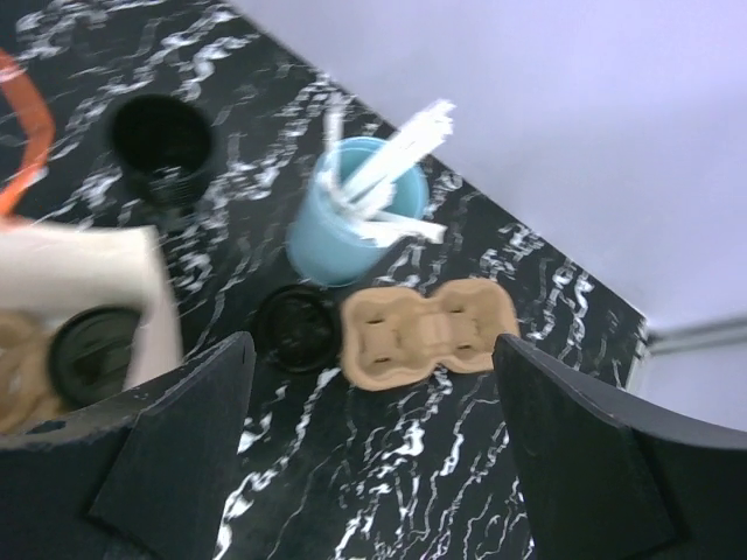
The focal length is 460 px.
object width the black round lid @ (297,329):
3 in.
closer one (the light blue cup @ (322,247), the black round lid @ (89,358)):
The black round lid.
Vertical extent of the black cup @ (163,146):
6 in.
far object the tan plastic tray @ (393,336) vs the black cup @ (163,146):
The tan plastic tray.
